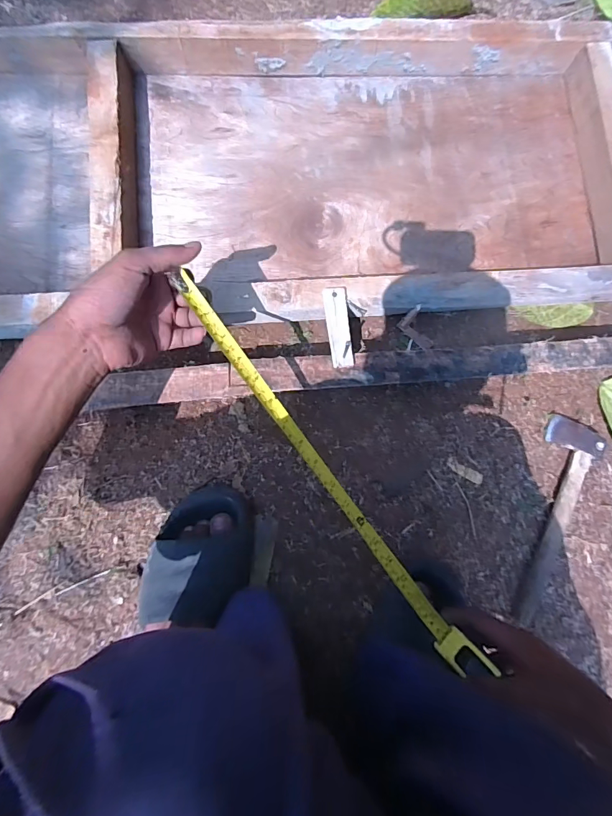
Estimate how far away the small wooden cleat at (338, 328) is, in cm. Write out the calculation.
Endpoints: (333, 288), (343, 368)
True size: about 9.6 cm
Size in the image = sqrt((343 - 333)^2 + (368 - 288)^2) = 81 px
Focal length: about 410 px
Distance = focal length * true size / size in the image = 410 * 9.6 / 81 = 48.6 cm
